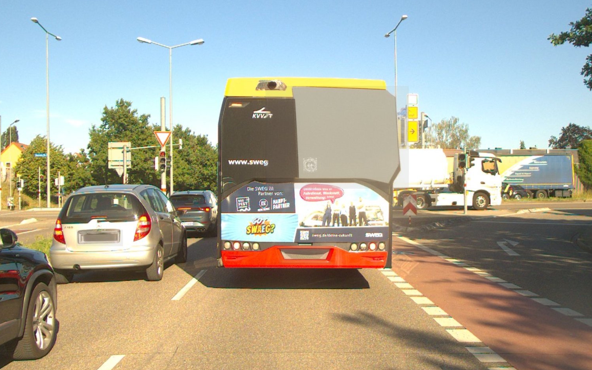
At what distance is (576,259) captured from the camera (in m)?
14.0

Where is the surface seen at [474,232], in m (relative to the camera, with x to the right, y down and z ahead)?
(6.12, 1.56, 21.67)

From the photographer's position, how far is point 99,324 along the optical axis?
7.30 meters

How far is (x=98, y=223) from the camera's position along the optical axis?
33.9 ft

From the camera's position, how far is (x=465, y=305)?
842cm

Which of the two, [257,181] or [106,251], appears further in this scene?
[106,251]

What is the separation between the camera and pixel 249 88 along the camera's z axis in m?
9.11

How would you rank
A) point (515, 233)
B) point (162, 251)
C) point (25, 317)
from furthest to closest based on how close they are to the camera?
1. point (515, 233)
2. point (162, 251)
3. point (25, 317)

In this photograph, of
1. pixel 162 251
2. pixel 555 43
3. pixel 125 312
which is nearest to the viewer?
pixel 125 312

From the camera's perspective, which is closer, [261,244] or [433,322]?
[433,322]

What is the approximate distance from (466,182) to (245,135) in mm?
29643

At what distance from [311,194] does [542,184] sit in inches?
1949

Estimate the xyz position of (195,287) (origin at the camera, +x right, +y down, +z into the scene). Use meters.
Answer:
(-1.54, 1.50, 9.77)

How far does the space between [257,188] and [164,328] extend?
8.74ft

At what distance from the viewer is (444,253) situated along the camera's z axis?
593 inches

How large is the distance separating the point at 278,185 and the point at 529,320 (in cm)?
371

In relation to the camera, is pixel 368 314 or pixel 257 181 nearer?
pixel 368 314

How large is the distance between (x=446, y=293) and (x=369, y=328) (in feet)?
9.01

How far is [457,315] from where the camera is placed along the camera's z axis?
771cm

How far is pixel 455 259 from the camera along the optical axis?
1379 centimetres

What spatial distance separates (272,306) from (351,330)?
174 cm

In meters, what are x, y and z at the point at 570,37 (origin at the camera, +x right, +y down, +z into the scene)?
(6.22, -3.17, 14.26)

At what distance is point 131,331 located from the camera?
701 cm
